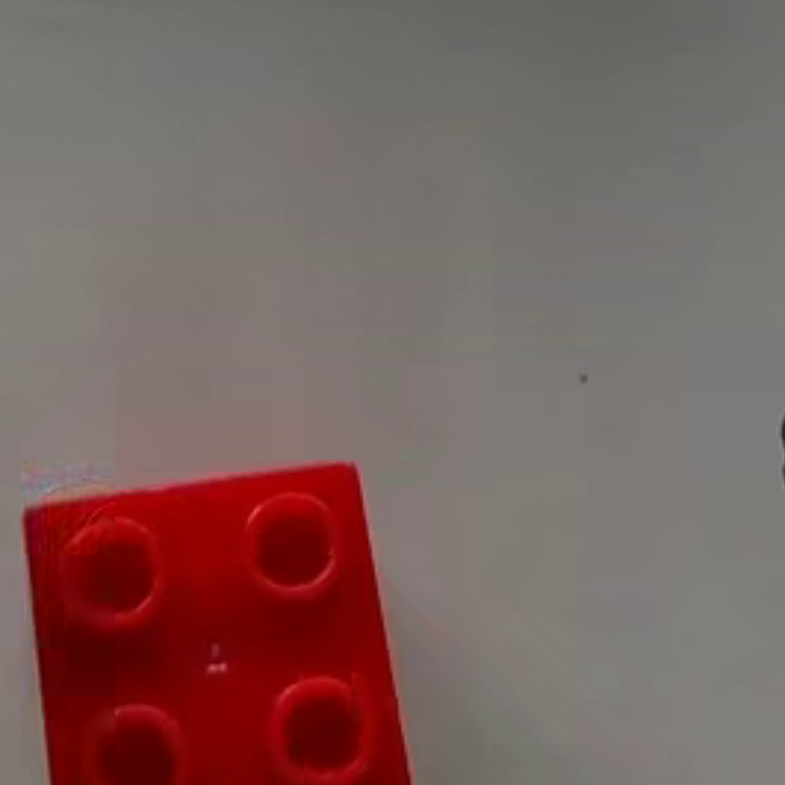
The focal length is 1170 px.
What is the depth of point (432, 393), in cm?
13.7
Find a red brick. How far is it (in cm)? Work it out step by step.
Position in the image: (213, 656)
Edge pixels: (41, 684), (387, 637)
Span in pixels = √((387 − 41)² + (684 − 637)²) = 349 px
Physical span ≈ 2.9 cm
Distance from the camera = focal length × physical span / span in pixels = 1170 × 2.9 / 349 = 9.7 cm
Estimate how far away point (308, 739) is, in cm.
9.7
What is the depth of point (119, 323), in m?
0.135
